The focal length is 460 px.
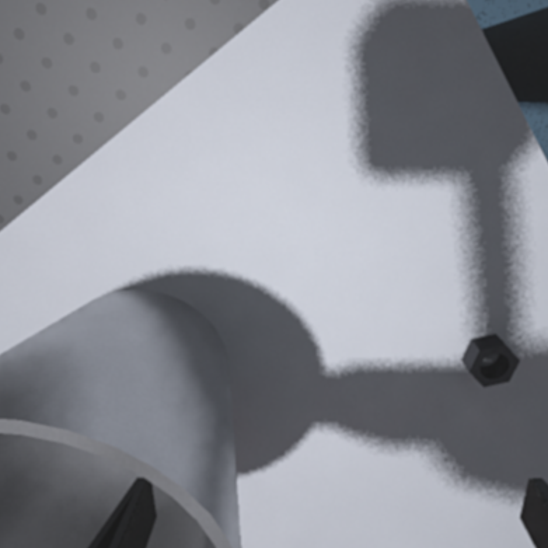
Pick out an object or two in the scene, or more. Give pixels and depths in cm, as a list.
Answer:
- nut (496, 367): 16.6 cm
- cup (55, 498): 15.0 cm

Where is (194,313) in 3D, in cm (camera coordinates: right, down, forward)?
(-2.7, 1.3, 16.0)

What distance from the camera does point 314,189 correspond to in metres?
0.148

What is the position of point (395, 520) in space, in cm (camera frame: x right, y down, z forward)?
(5.4, 10.9, 20.0)

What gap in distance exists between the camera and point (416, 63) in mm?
134

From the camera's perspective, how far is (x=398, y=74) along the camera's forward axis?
135 mm

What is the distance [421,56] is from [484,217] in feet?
0.180

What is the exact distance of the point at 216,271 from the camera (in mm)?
160

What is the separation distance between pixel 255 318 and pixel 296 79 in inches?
3.16

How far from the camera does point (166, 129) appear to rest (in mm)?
143

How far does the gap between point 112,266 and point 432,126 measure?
0.373 feet

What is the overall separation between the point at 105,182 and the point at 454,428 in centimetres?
15.8

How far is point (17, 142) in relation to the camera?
5.81 inches

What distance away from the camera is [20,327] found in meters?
0.170

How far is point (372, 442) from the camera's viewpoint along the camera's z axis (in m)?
0.184
